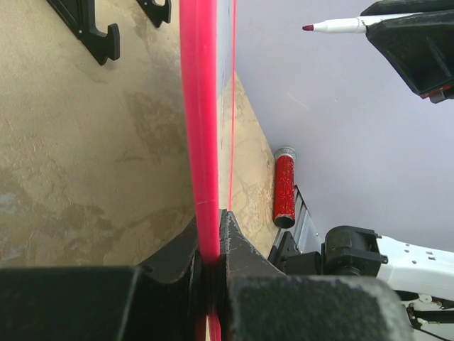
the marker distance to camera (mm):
177
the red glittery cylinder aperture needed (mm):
39
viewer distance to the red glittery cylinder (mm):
647
